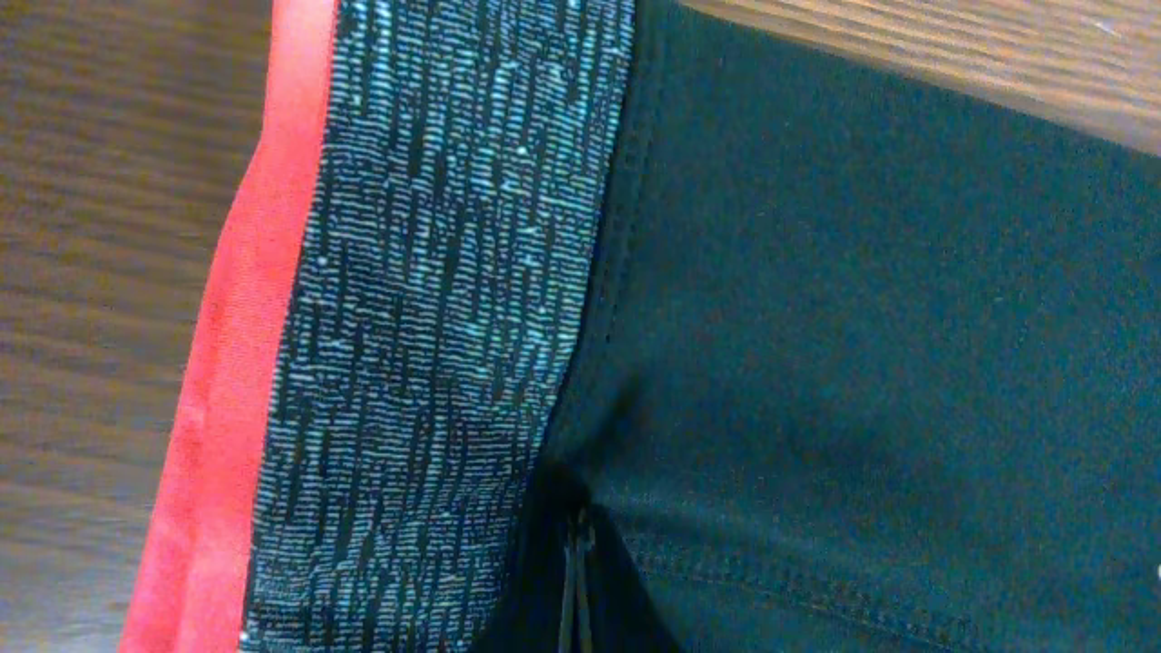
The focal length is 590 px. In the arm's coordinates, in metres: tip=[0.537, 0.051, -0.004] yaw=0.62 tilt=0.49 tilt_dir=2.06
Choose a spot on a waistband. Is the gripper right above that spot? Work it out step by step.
Waistband: pixel (436, 311)
Where the gripper would land: (575, 525)
Offset right in the image ≈ -0.024 m
Offset up in the image ≈ 0.037 m
Image right, in the arm's axes = (cos(yaw), sin(yaw)) = (cos(0.62), sin(0.62)) = (0.814, 0.581)
Image up, in the arm's axes = (-sin(yaw), cos(yaw)) = (-0.581, 0.814)
Move = offset right × image right + offset up × image up = -0.024 × (0.814, 0.581) + 0.037 × (-0.581, 0.814) = (-0.041, 0.016) m
New position = tip + move = (0.537, 0.051) + (-0.041, 0.016) = (0.496, 0.067) m
Length of the move = √((-0.041)² + 0.016²) = 0.044 m
Lined up (within 0.02 m)? 0.044 ≥ 0.02, so no
